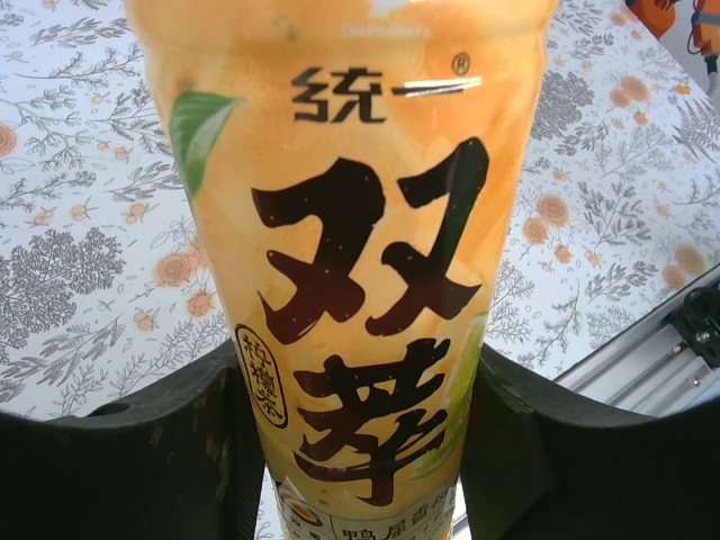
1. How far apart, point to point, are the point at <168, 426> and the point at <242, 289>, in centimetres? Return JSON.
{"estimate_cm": 2.4}
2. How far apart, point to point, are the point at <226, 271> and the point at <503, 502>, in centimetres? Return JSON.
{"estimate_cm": 6.8}
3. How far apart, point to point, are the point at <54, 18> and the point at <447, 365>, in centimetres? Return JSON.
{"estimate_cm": 57.0}
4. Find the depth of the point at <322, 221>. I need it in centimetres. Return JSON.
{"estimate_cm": 5.6}
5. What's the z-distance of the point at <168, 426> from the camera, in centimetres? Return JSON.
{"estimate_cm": 6.7}
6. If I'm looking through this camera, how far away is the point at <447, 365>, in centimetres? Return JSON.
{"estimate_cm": 7.6}
